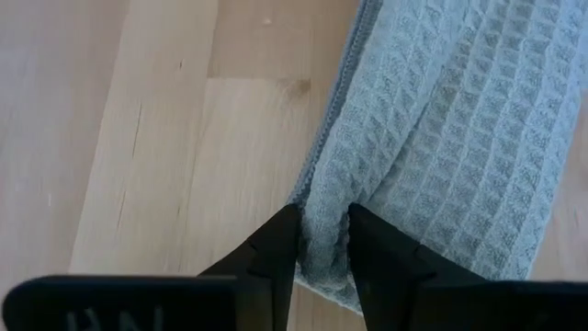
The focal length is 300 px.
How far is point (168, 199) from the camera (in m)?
0.113
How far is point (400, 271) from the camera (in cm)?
6.5
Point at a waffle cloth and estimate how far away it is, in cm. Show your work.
Position in the image: (441, 157)
Opposite edges: (327, 112), (558, 182)
Apparent size = √((558 − 327)² + (182 − 112)²) = 241 px
Real size ≈ 8.3 cm
Depth = focal length × real size ÷ apparent size = 300 × 8.3 ÷ 241 = 10.3 cm
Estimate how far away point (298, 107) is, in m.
0.115
